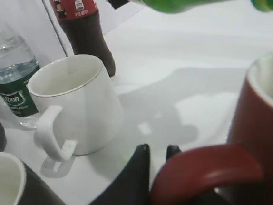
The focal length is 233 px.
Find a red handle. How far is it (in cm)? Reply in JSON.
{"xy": [204, 171], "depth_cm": 6.7}
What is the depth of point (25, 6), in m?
0.397
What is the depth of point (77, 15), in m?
0.323
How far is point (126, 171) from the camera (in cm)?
9.0
